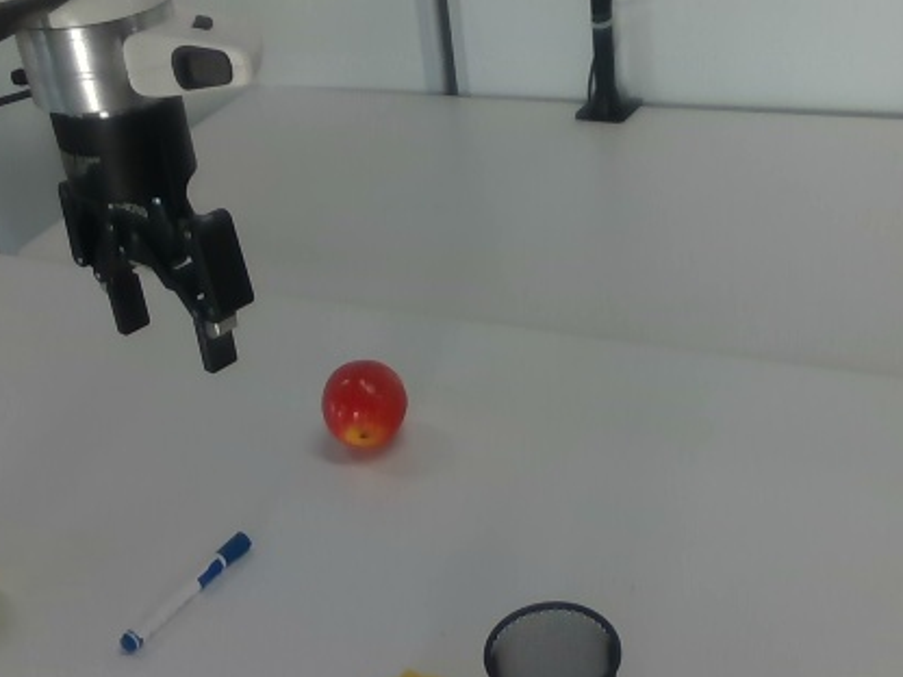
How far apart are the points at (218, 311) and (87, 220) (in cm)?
13.5
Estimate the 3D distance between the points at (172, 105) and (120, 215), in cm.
8.1
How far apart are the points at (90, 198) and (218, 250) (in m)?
0.078
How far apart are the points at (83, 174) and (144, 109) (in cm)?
5.2
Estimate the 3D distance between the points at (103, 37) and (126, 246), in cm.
14.5
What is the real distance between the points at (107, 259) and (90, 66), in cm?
14.7
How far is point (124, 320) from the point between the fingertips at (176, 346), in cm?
4.5
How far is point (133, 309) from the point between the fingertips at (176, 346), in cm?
4.6
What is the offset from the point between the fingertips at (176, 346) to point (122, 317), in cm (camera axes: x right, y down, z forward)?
-3.8, -1.9, 1.7
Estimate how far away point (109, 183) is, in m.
0.744
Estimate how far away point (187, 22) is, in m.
0.726
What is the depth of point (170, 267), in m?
0.775
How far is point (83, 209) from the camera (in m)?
0.826
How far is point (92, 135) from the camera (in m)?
0.731
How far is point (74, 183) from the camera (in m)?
0.758
